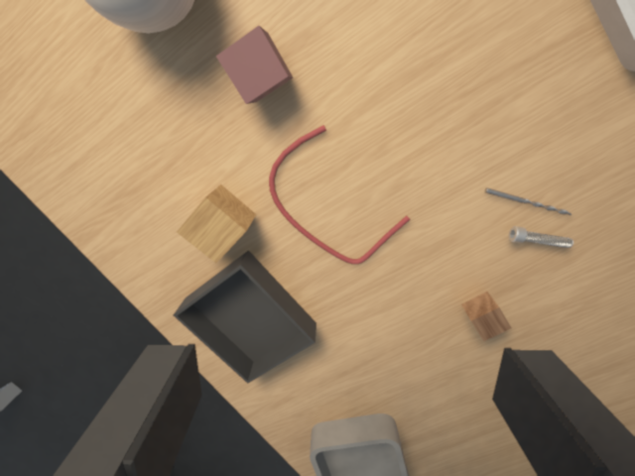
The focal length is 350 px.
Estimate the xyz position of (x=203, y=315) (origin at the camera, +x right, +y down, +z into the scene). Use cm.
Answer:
(-10.1, 6.9, 31.4)

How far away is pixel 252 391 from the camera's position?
0.35m

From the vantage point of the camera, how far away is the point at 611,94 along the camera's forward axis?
0.766 ft

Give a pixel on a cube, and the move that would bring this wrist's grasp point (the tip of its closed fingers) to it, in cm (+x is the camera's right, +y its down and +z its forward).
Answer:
(255, 65), offset (-4.6, -14.4, 9.6)

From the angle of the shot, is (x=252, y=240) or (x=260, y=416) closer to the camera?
(x=252, y=240)

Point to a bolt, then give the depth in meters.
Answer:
[541,238], 0.265 meters

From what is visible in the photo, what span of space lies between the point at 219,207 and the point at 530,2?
0.768ft

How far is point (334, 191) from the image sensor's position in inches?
10.55

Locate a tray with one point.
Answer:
(247, 318)

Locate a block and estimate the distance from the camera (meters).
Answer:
(216, 223), 0.244 meters

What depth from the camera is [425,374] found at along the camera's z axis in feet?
1.09

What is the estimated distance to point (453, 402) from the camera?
34.5 centimetres

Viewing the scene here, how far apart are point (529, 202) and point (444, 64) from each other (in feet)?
0.39

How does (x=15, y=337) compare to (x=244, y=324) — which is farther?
(x=15, y=337)

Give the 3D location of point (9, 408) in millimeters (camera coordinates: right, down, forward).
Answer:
(-1176, 649, 1345)

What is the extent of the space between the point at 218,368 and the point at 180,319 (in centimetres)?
8.2

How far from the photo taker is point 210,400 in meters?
1.28

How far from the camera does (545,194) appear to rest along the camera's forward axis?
26.2 cm

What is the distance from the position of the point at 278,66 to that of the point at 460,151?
0.14m

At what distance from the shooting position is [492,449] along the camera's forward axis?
36.9 centimetres
